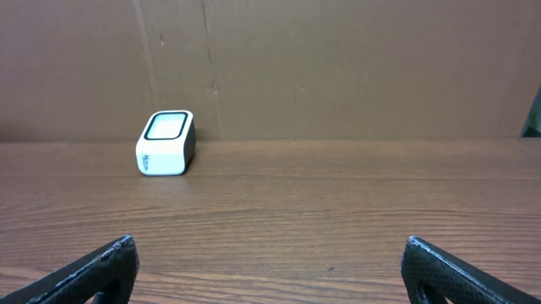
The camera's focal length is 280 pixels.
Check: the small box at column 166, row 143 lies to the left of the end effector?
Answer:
yes
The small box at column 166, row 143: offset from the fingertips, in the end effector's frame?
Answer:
left: 18.8 centimeters, down: 12.4 centimeters, forward: 38.4 centimeters
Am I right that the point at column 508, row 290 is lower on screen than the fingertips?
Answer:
yes
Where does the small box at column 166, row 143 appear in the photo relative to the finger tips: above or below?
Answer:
above
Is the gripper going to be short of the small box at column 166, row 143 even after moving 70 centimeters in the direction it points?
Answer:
no
